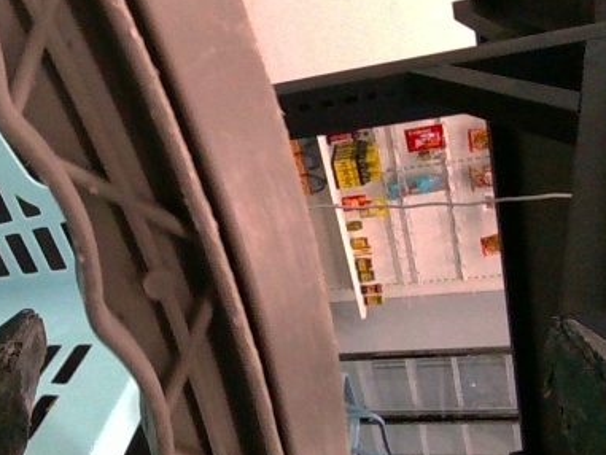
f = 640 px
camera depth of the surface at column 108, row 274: 0.067 m
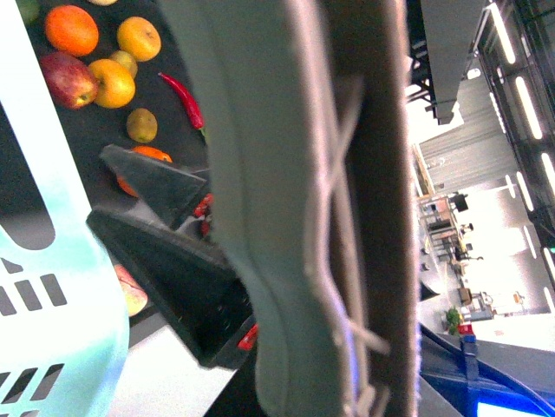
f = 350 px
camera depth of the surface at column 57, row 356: 0.227 m
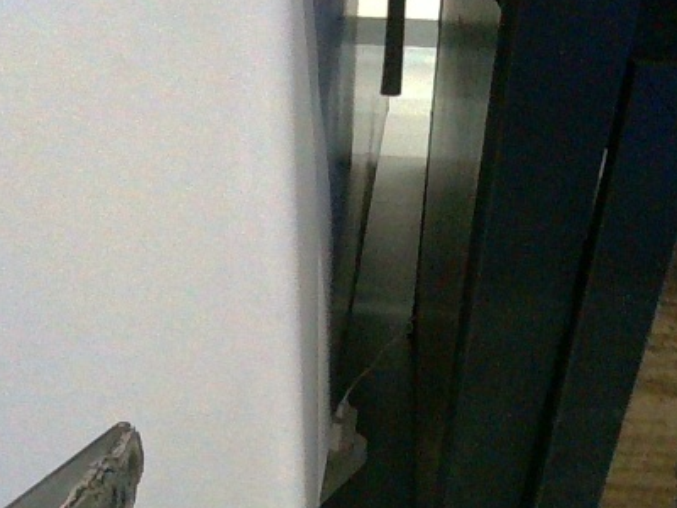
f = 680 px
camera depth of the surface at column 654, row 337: 0.278 m
